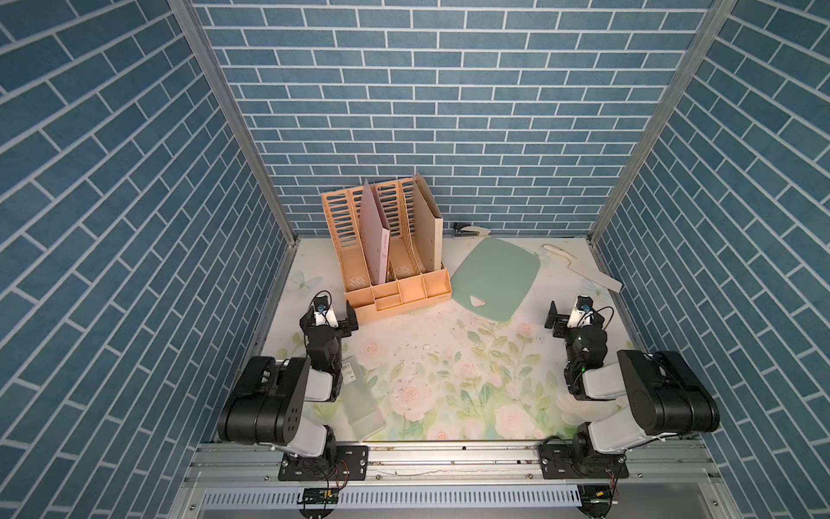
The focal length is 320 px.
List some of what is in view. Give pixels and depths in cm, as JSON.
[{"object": "pink folder", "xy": [376, 251], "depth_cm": 92.1}, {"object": "beige folder", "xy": [428, 237], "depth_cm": 97.4}, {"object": "black white stapler", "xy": [460, 229], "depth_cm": 122.3}]
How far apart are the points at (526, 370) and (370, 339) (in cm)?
46.3
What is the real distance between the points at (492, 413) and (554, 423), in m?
0.16
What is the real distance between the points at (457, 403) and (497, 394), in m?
0.11
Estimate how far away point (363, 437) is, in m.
0.78
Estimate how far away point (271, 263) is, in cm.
113.5
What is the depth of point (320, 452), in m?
0.63
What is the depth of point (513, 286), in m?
1.10
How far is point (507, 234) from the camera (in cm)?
126.5
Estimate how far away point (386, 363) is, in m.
0.91
